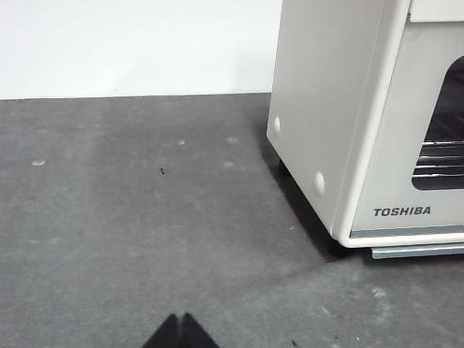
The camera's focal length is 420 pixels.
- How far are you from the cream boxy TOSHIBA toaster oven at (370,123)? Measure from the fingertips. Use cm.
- approx 19.8 centimetres
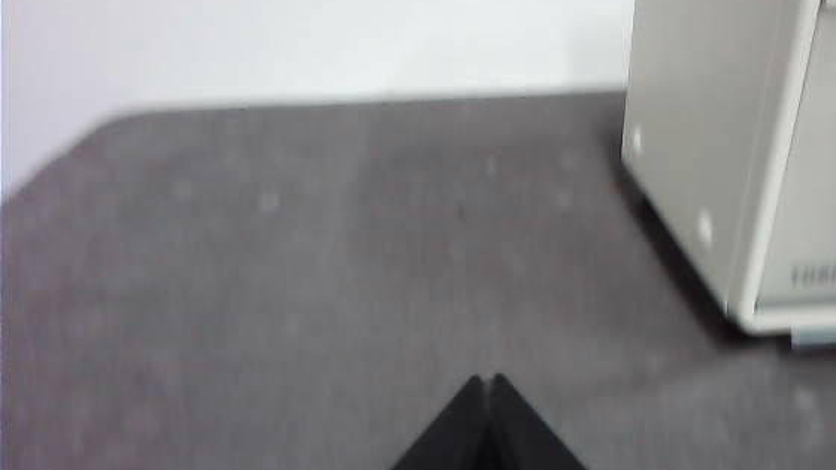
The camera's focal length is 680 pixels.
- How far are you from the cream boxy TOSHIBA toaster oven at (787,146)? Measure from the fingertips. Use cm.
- approx 19.8 centimetres
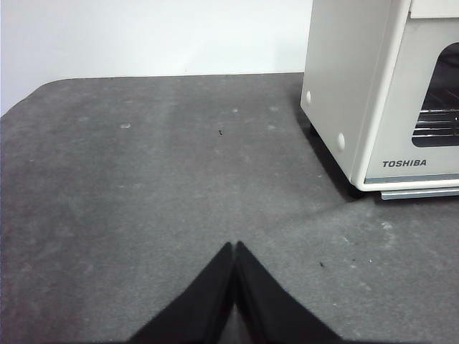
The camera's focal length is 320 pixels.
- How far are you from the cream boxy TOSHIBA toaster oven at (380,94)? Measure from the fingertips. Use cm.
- approx 19.8 centimetres
